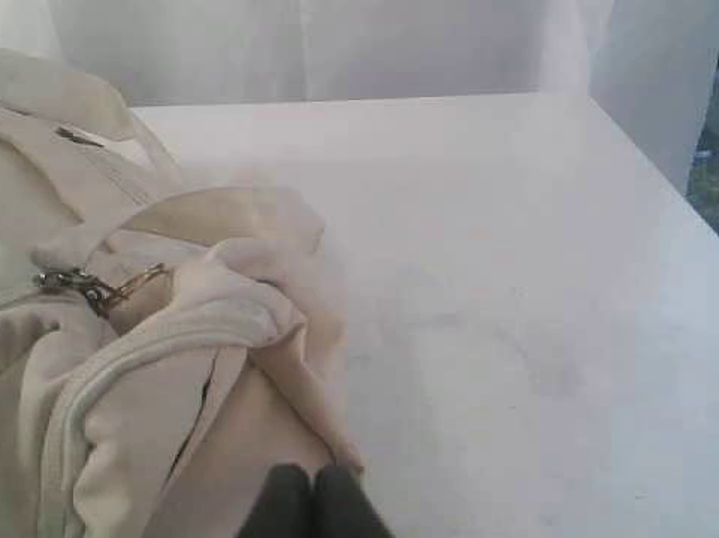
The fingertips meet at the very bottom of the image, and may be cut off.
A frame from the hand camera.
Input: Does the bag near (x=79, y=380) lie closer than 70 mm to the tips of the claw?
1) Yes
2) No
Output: 2
